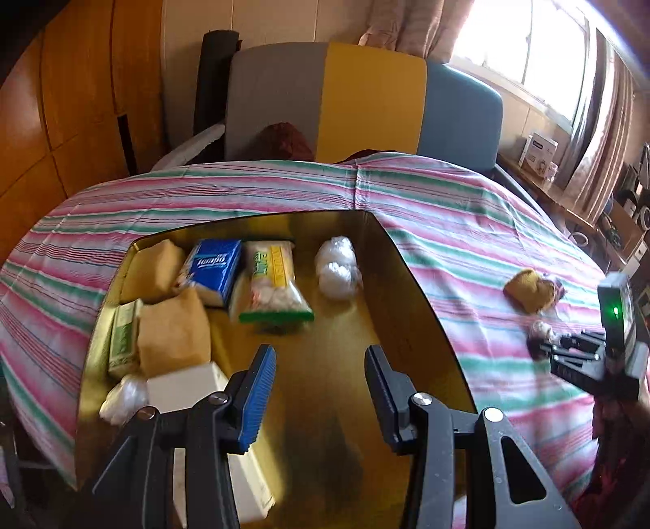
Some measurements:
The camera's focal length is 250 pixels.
depth from camera for the box at 410,285
Use mm.

about 201 millimeters

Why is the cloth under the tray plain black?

It isn't plain black; the cloth has stripes in pink, green, white and other colours.

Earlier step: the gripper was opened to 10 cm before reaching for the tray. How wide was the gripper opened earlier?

10 cm

From the camera's point of view, is the surface at 259,466 or the surface at 214,329 farther away?

the surface at 214,329

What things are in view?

Tray, packets, boxes, wrapped bundles, striped cloth, chair, curtains, grippers

In terms of distance from the camera, does the surface at 188,156 exceed the white carton at 191,382?

yes

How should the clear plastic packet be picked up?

Grip it gently around the middle so the plastic doesn't tear.

